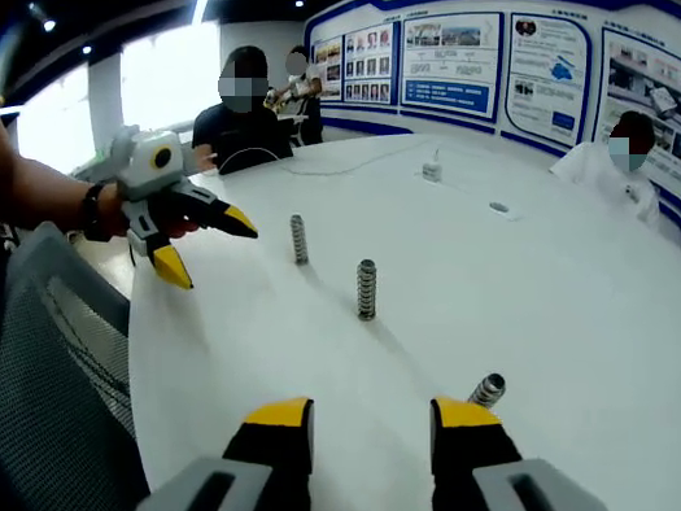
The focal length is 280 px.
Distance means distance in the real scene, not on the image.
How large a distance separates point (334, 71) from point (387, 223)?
4163mm

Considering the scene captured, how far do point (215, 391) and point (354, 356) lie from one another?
0.12 metres

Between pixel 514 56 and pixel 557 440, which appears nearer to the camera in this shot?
pixel 557 440

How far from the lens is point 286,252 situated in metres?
0.34

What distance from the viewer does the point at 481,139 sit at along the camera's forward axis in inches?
80.12

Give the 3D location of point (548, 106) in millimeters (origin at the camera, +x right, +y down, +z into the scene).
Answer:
(1481, -1155, 1368)

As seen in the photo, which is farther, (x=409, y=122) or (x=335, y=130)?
(x=335, y=130)

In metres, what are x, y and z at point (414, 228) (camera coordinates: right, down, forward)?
(0.104, -0.039, 0.378)

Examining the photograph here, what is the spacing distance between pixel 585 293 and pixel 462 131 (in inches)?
95.21

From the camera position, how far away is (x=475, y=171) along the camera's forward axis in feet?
2.10

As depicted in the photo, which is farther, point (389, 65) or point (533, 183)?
point (389, 65)

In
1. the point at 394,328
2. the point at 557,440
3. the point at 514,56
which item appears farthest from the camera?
the point at 514,56

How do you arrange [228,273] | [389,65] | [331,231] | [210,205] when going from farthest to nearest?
[389,65] → [331,231] → [228,273] → [210,205]

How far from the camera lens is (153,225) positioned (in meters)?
0.23

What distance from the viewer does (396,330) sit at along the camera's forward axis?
229 mm

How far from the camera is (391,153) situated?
0.78m

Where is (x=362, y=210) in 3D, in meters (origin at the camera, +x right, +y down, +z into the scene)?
(0.034, -0.072, 0.433)

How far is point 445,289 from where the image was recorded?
26.9cm

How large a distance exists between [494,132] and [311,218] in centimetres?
222.5

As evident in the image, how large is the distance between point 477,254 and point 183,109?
4746 mm

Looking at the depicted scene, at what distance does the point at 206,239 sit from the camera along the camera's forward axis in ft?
1.27

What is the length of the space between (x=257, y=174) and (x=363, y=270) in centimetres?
55.0

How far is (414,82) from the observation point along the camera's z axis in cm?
239.8
